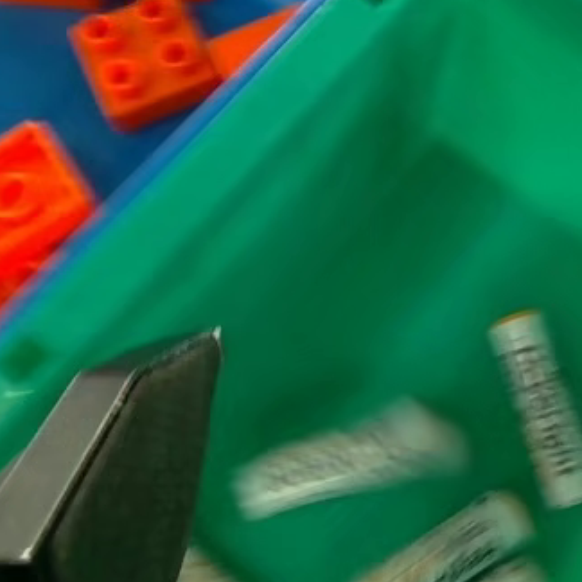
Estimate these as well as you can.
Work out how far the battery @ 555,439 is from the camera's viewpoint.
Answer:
183 mm
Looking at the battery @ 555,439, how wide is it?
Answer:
14 mm
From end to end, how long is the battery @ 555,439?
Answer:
51 mm
